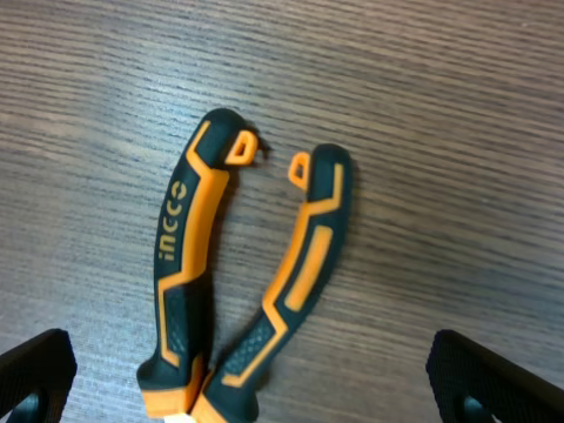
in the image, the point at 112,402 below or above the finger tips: below
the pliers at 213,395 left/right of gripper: left
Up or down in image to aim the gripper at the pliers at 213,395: down
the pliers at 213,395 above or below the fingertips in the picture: below
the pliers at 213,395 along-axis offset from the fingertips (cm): 1.3
